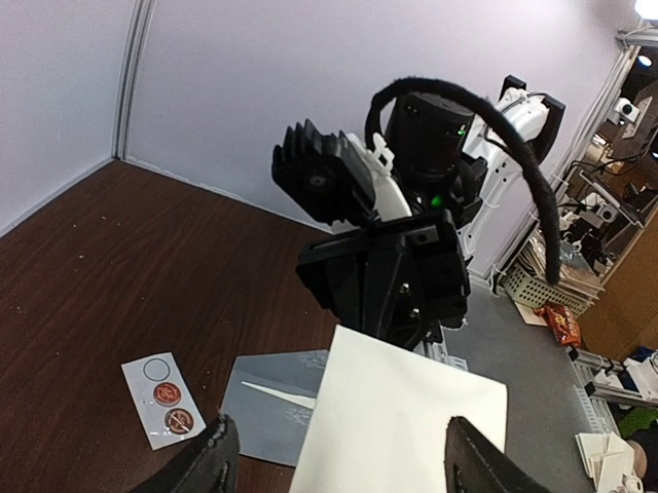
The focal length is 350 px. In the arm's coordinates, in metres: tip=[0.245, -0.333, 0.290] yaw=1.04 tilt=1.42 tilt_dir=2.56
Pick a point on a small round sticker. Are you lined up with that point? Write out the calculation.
Small round sticker: pixel (166, 394)
Spot straight below the gripper: (320, 461)
Error right in the picture ≈ -0.116 m
Error up in the picture ≈ 0.146 m
Picture right, in the arm's axes = (cos(yaw), sin(yaw)) = (cos(1.04), sin(1.04)) = (0.506, 0.862)
Picture up, in the arm's axes = (-sin(yaw), cos(yaw)) = (-0.862, 0.506)
Move = error right × picture right + error up × picture up = -0.116 × (0.506, 0.862) + 0.146 × (-0.862, 0.506) = (-0.185, -0.026) m
New position = tip + move = (0.245, -0.333) + (-0.185, -0.026) = (0.060, -0.359) m
Length of the move = √((-0.185)² + (-0.026)²) = 0.187 m
Lined up (within 0.02 m)? 0.187 ≥ 0.02, so no
